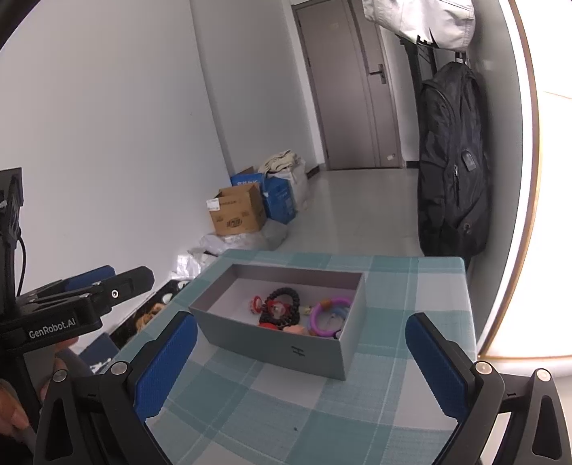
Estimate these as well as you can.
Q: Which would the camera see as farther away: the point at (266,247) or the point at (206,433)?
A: the point at (266,247)
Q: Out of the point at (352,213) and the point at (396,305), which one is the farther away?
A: the point at (352,213)
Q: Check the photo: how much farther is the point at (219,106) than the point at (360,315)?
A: 1.166 m
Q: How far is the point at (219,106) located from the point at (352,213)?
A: 1.107 m
